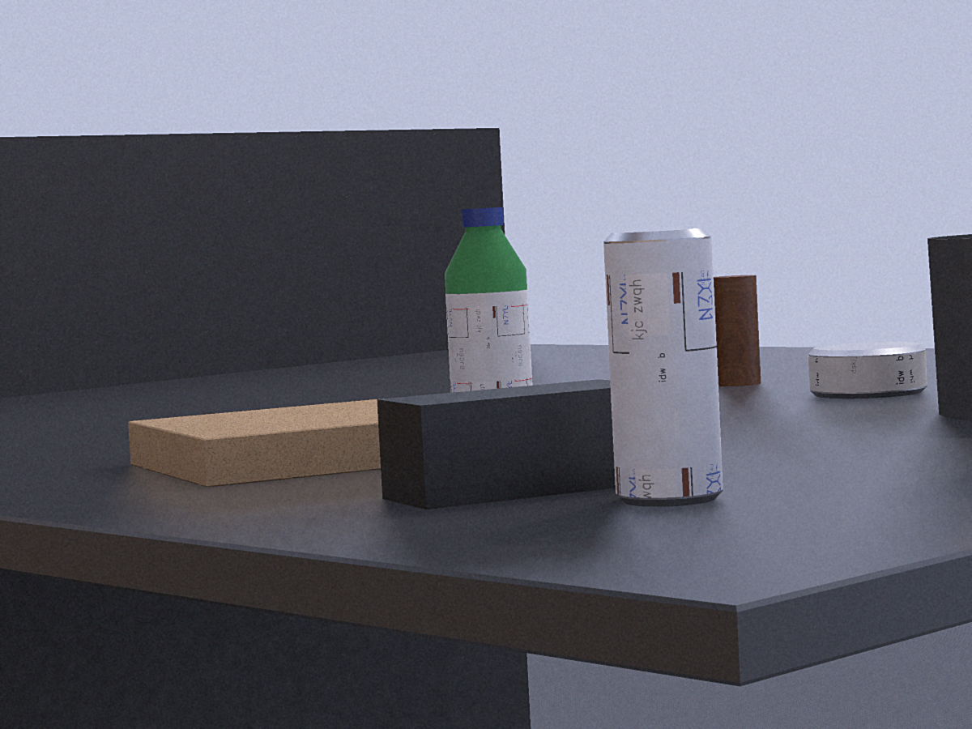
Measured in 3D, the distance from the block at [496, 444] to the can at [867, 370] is 21 inches.
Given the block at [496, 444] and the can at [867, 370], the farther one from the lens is the can.
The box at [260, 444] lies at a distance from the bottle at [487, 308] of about 14 inches.
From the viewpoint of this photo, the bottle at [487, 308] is 63 inches away.
